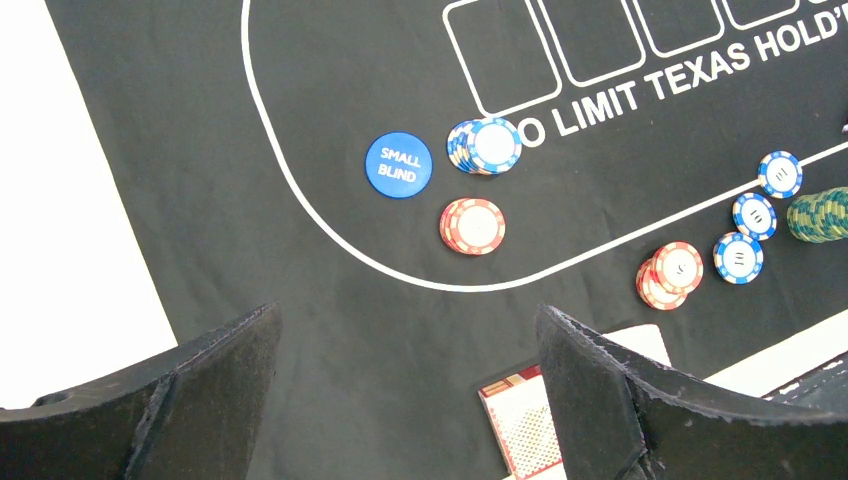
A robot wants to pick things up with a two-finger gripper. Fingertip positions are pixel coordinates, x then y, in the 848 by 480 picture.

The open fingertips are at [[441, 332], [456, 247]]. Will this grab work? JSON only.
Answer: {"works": false, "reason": "finger_hits_object"}

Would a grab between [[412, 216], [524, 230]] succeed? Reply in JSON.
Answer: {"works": true}

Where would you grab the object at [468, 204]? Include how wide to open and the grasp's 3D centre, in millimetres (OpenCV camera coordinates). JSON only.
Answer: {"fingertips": [[452, 184], [484, 268]], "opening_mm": 66, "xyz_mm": [28, -13, 317]}

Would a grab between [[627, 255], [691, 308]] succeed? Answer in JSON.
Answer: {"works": true}

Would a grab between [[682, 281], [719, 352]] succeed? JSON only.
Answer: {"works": false, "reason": "finger_hits_object"}

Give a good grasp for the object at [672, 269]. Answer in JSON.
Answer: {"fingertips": [[633, 255], [694, 295]]}

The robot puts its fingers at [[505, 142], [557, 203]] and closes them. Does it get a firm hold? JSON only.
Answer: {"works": false, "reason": "finger_hits_object"}

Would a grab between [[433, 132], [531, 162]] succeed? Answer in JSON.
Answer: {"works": true}

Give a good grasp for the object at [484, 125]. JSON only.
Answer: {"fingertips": [[438, 141], [526, 157]]}

